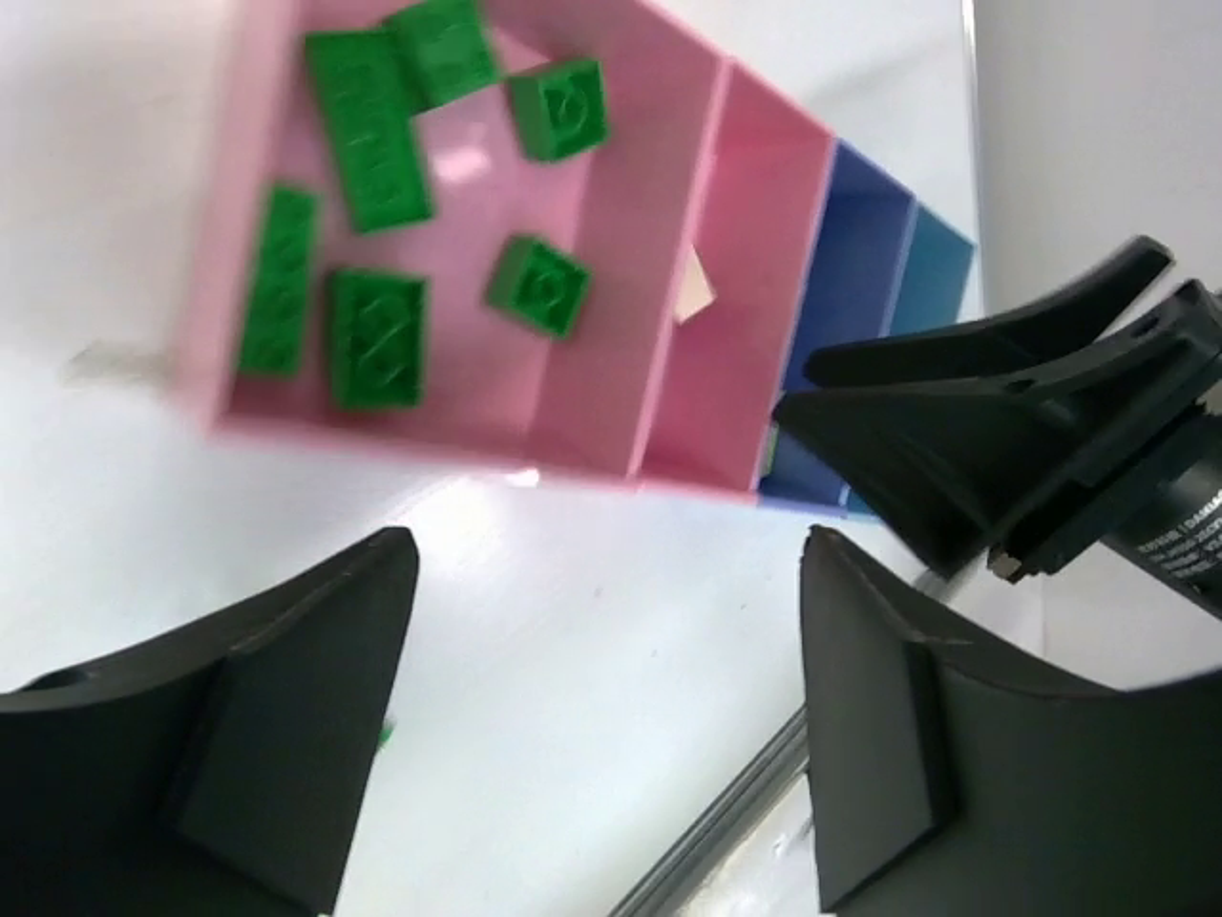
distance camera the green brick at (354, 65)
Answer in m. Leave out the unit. 0.242
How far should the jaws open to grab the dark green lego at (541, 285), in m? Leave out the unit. 0.037
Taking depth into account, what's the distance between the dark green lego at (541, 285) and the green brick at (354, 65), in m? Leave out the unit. 0.100
